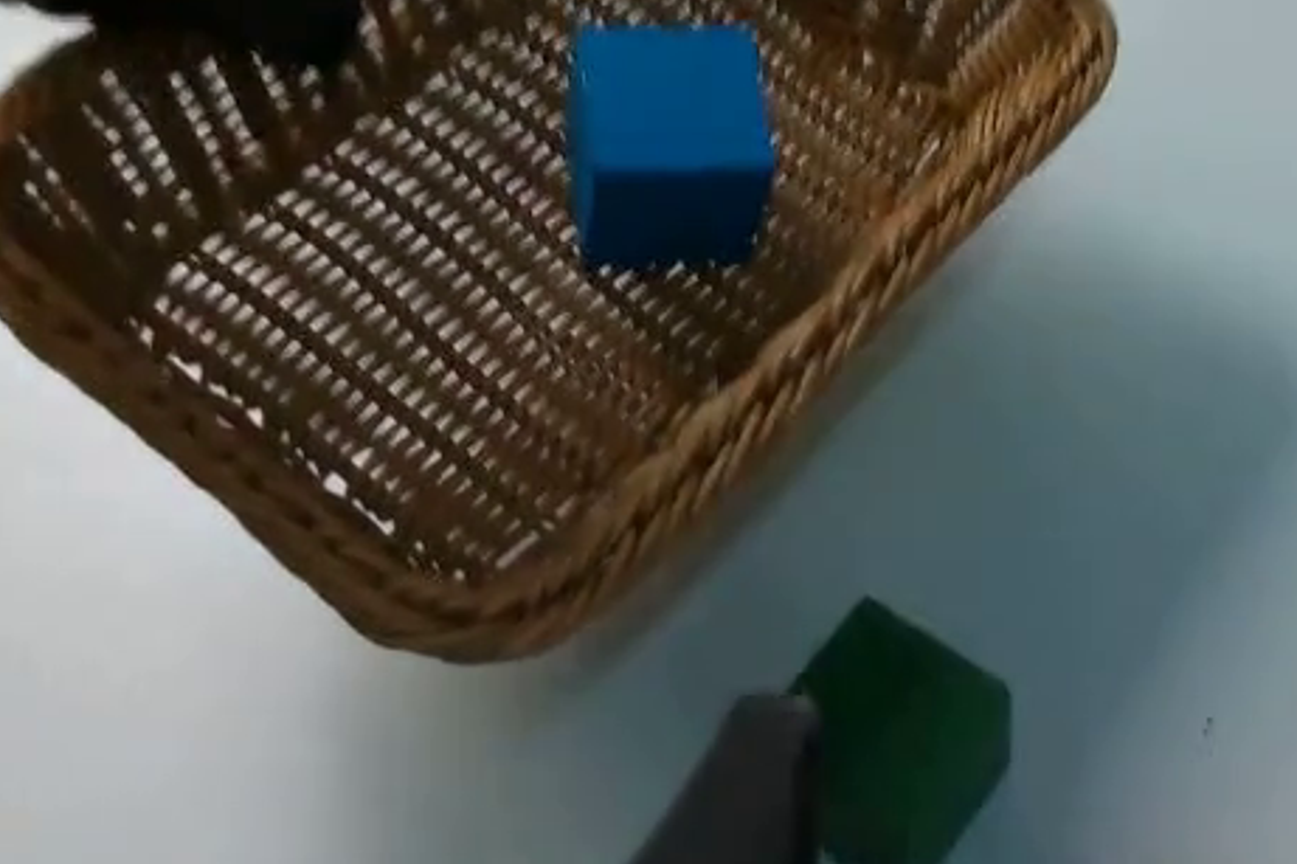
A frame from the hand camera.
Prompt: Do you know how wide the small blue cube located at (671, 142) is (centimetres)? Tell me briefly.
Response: Approximately 6.0 cm.

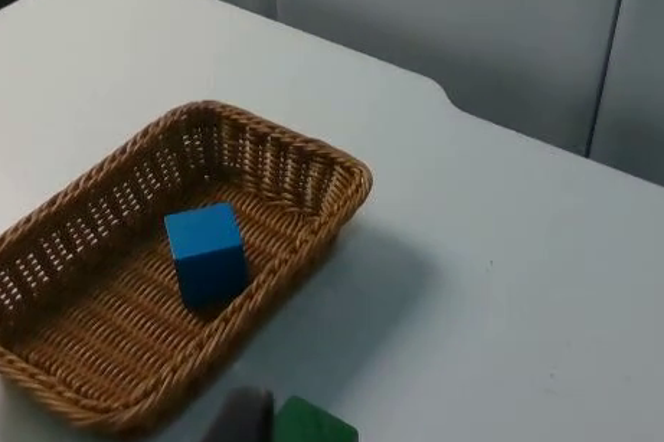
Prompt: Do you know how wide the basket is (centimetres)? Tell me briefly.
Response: Approximately 18.0 cm.

